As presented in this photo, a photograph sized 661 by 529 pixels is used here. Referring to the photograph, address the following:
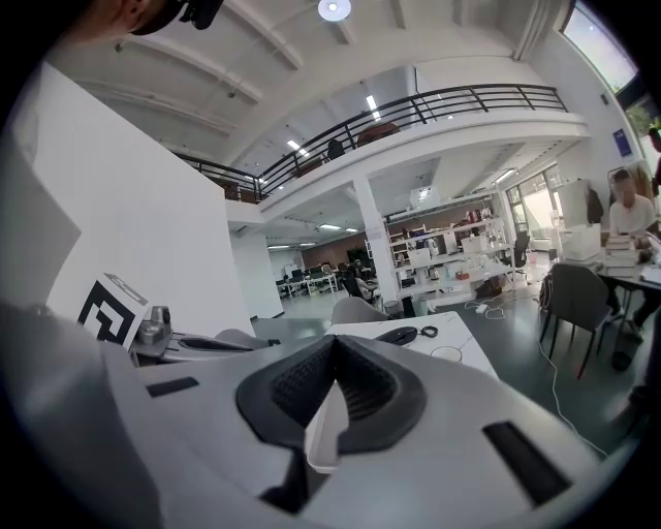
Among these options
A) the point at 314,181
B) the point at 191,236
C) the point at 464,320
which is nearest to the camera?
the point at 191,236

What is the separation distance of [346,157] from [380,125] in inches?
42.89

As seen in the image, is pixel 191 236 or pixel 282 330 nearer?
pixel 191 236

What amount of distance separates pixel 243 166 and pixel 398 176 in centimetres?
630.2

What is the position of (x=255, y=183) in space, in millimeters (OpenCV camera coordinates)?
(-2082, -1996, 3542)

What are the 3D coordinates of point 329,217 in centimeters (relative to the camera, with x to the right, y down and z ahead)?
(-19.6, -141.3, 502.1)

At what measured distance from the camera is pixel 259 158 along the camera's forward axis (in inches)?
210.38

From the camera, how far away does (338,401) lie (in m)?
0.349

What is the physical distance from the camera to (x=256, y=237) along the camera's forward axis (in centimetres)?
473.6

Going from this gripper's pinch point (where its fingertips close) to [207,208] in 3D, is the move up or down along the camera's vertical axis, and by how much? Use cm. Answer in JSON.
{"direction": "up", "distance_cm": 50.3}

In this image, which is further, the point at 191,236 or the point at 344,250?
the point at 344,250

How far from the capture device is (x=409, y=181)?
11.126ft

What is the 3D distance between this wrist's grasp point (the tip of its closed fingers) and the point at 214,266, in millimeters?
1380

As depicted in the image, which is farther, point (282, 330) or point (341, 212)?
point (341, 212)

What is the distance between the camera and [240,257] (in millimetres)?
4123

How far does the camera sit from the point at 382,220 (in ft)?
7.996

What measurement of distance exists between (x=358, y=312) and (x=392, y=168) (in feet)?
7.657

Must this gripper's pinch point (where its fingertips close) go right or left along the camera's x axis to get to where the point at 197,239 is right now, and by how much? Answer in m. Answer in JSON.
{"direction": "left", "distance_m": 1.074}

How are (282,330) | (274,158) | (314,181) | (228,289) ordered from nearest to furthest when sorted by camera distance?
(228,289) < (314,181) < (282,330) < (274,158)

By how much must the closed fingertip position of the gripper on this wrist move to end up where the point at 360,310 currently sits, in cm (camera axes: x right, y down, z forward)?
(21.1, 35.7, 112.2)

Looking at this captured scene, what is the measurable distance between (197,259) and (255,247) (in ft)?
13.127

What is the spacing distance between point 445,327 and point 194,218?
1775mm

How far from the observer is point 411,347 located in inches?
20.74

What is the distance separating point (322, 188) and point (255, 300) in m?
3.636

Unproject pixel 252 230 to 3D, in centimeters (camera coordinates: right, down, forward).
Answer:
(-229.0, -80.8, 394.2)

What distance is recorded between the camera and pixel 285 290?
250.15 inches

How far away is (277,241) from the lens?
5803mm
